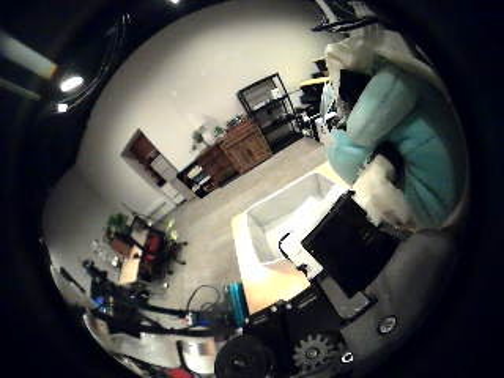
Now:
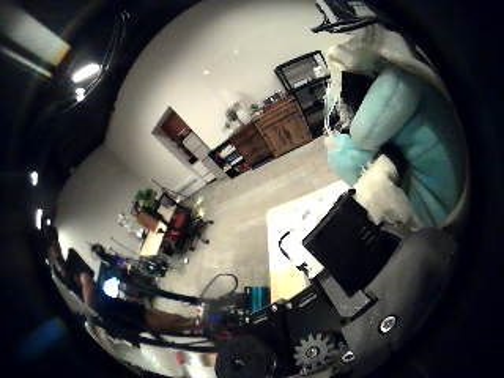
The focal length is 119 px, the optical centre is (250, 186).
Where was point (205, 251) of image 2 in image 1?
[183, 272]
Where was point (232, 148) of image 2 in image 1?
[199, 169]
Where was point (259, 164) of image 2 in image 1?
[226, 182]
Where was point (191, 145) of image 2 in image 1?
[159, 168]
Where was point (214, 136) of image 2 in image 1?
[182, 157]
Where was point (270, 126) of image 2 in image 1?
[233, 146]
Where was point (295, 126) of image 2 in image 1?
[256, 145]
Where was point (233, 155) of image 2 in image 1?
[201, 175]
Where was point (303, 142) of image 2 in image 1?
[264, 158]
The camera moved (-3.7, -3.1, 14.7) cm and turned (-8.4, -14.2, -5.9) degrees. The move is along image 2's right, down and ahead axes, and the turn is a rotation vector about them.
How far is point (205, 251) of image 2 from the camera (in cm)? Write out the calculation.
Same point in image 1: (183, 272)
Lens distortion: too large to triangulate
Depth by eye ≈ 178.8 cm
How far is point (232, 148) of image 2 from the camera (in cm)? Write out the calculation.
Same point in image 1: (199, 169)
Lens distortion: small
With the camera's turn undone = (199, 169) rotated by (8.4, 14.2, 5.9) degrees = (233, 149)
Parallax in x = 233 - 232 = 1 px, too small to triangulate
Depth by eye ≈ 237.2 cm
